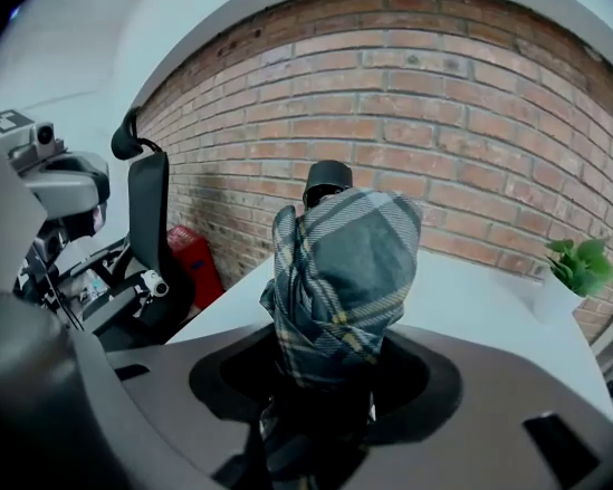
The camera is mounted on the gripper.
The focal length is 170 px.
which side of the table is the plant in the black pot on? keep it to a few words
Right side, but the pot is white
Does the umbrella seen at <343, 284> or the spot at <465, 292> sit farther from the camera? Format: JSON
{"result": "spot at <465, 292>"}
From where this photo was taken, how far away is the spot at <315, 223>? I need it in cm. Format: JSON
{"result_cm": 7.9}
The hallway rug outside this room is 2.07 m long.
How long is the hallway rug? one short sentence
The hallway rug is 2.07 m long.
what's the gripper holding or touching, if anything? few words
A bundled dark plaid fabric item
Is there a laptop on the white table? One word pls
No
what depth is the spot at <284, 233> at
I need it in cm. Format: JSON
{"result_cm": 8.3}
